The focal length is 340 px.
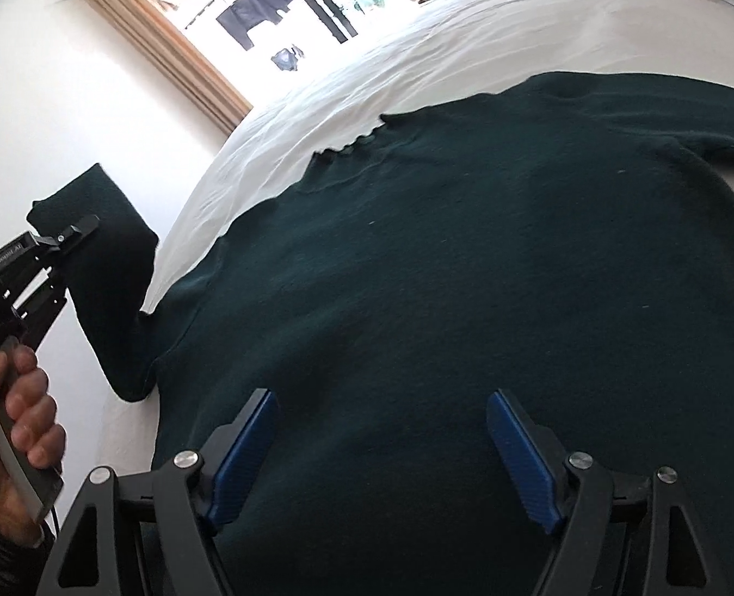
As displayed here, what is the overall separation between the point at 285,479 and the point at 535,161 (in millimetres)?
235

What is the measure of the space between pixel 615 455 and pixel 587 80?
27.8 centimetres

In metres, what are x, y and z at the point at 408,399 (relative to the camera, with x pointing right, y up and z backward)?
(0.019, -0.046, -0.145)

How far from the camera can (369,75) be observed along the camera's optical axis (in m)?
0.517

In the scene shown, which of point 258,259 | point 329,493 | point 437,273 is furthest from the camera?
point 258,259

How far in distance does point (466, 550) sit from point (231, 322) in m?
0.242

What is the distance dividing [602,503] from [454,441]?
8.0 centimetres

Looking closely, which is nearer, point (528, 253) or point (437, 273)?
point (528, 253)

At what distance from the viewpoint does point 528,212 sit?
0.528 ft

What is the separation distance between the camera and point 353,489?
13.3 centimetres

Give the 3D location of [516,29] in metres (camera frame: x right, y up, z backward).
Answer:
(0.218, 0.407, -0.340)

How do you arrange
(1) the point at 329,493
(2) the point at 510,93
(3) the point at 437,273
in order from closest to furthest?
1. (1) the point at 329,493
2. (3) the point at 437,273
3. (2) the point at 510,93

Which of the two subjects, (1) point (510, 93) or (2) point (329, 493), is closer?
(2) point (329, 493)

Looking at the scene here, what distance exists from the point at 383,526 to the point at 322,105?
62.8 cm

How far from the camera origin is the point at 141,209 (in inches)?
51.88

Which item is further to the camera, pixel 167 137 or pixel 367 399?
pixel 167 137

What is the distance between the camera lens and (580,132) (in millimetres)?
162

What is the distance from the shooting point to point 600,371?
0.340ft

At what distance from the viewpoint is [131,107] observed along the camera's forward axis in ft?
4.365

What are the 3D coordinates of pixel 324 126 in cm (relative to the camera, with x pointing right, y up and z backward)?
(-6.5, 25.4, -44.7)

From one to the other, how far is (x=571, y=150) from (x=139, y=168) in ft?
6.139

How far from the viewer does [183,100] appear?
173.1 cm

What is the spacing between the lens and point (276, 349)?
0.705 feet
